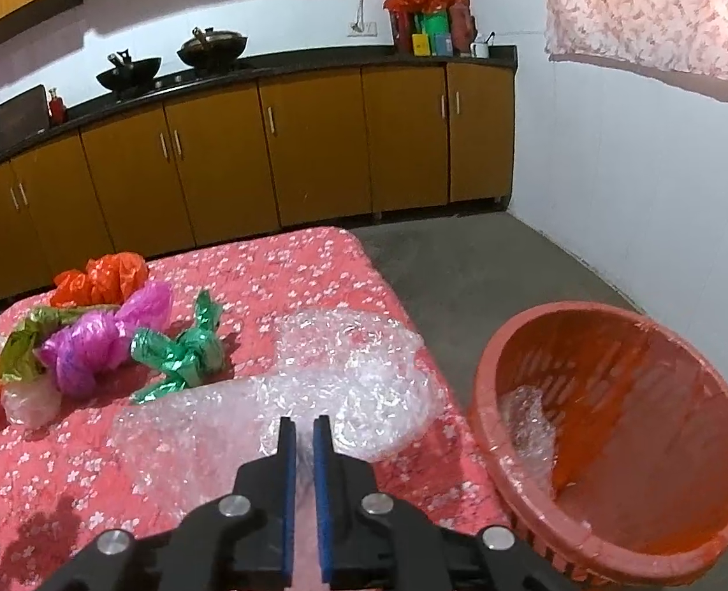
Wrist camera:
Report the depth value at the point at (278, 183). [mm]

1579

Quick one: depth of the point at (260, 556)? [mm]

60

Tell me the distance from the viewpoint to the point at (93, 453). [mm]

217

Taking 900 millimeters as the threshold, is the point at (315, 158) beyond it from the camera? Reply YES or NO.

YES

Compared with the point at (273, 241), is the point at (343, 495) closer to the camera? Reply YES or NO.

YES

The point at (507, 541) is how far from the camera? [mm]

63

